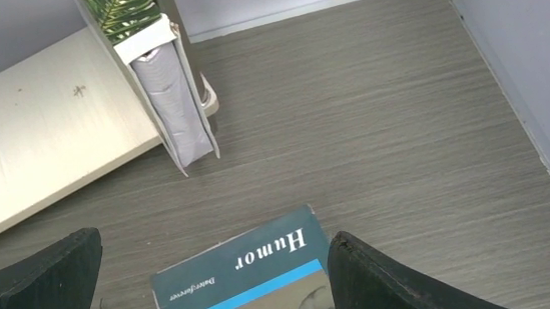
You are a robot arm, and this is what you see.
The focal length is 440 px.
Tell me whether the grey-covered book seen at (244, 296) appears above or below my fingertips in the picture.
In the picture, the grey-covered book seen at (244, 296) is below the fingertips.
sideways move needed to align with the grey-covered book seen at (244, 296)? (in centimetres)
Something like 2.6 centimetres right.
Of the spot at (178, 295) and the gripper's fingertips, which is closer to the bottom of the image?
The spot at (178, 295) is closer to the bottom edge than the gripper's fingertips.
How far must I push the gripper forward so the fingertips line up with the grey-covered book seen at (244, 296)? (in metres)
Roughly 0.098 metres.
